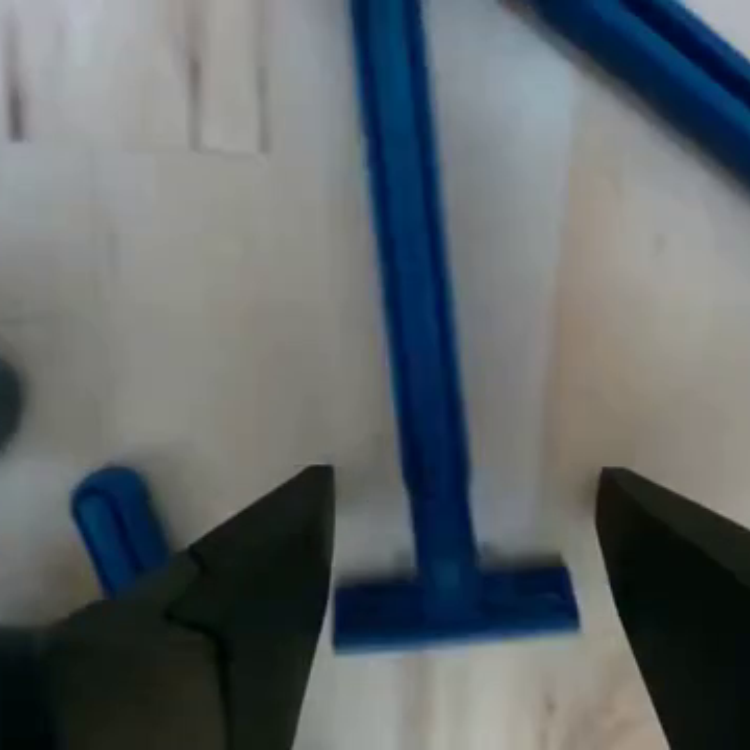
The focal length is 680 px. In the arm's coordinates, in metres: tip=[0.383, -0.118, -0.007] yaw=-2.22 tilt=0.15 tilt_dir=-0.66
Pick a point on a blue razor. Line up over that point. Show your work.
Blue razor: pixel (423, 396)
Where the gripper would land: (467, 493)
Offset right in the image ≈ -0.007 m
Offset up in the image ≈ 0.016 m
Image right, in the arm's axes = (cos(yaw), sin(yaw)) = (cos(-2.22), sin(-2.22)) = (-0.605, -0.797)
Image up, in the arm's axes = (-sin(yaw), cos(yaw)) = (0.797, -0.605)
Move = offset right × image right + offset up × image up = -0.007 × (-0.605, -0.797) + 0.016 × (0.797, -0.605) = (0.017, -0.004) m
Goal = tip + move = (0.383, -0.118) + (0.017, -0.004) = (0.400, -0.122) m
Length of the move = √(0.017² + (-0.004)²) = 0.017 m
Already lined up (within 0.02 m)? 0.017 < 0.02, so yes
